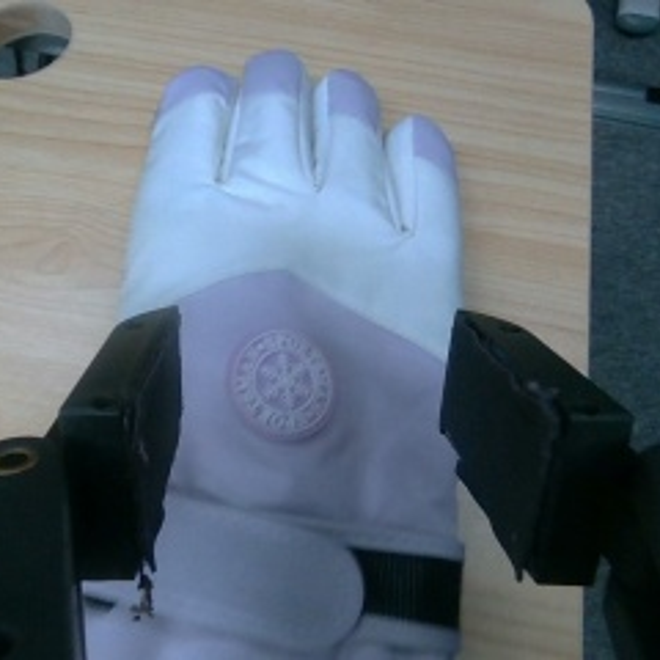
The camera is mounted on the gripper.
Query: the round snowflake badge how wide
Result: 2.7cm, roughly.
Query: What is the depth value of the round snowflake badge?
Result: It's roughly 15.4cm from the lens.
